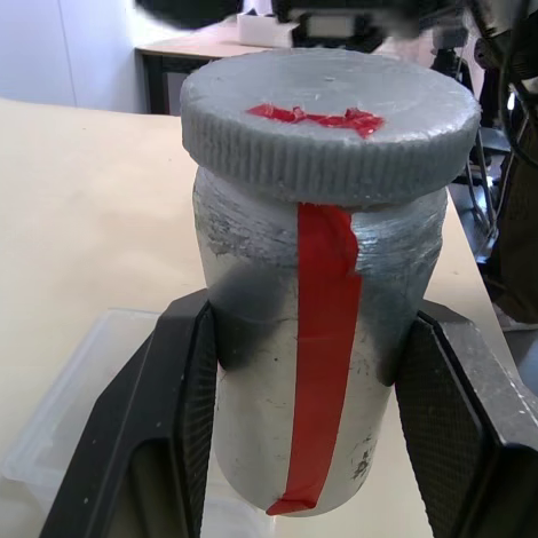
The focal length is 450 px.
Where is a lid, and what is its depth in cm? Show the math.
Position in the image: (330, 120)
Opposite edges: (182, 122), (474, 132)
Size in pixels = √((474 − 182)² + (132 − 122)²) = 292 px
Real size ≈ 4.3 cm
Distance = focal length × real size ÷ size in pixels = 450 × 4.3 ÷ 292 = 6.6 cm
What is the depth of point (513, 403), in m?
0.062
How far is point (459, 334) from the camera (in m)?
0.075
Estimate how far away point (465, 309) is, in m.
0.330
